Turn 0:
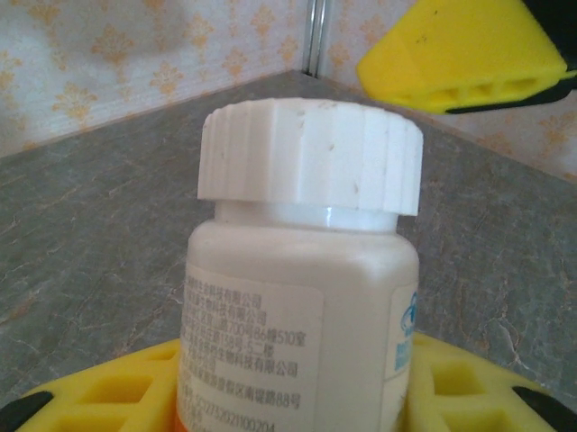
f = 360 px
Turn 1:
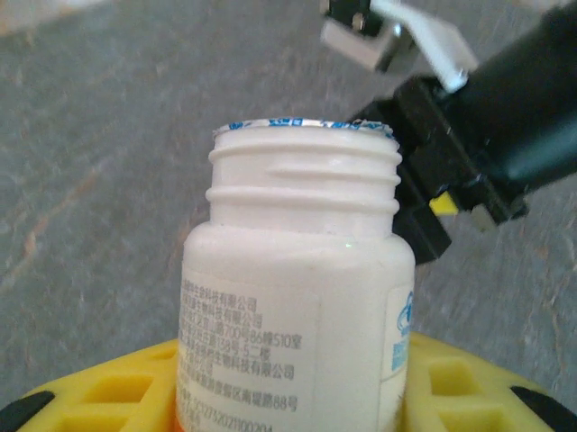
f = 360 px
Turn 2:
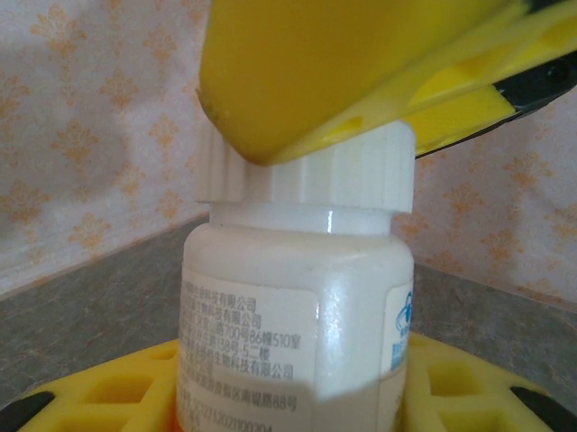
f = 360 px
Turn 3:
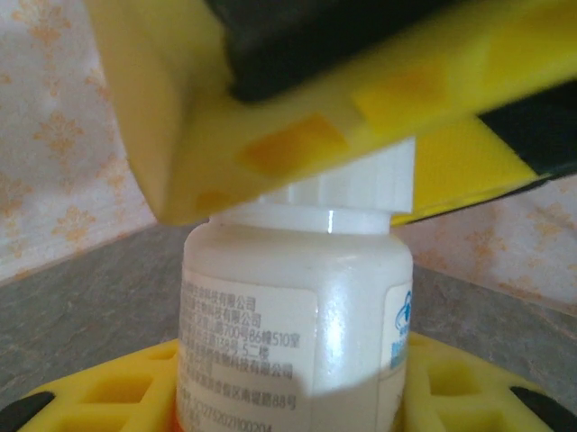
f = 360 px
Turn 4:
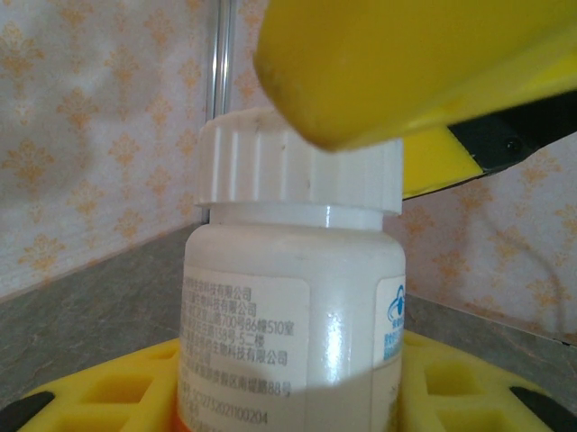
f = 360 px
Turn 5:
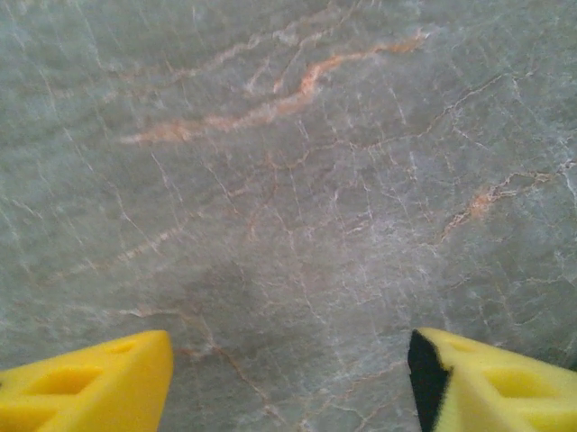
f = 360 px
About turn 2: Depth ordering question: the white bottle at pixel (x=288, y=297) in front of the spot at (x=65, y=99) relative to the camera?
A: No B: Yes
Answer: B: Yes
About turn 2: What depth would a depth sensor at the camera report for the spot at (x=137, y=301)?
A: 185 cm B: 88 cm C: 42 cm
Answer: C: 42 cm
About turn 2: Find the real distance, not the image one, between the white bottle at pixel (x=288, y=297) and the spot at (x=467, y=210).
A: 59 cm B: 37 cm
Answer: A: 59 cm
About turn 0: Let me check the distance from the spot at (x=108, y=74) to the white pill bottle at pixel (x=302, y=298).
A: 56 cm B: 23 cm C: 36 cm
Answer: A: 56 cm
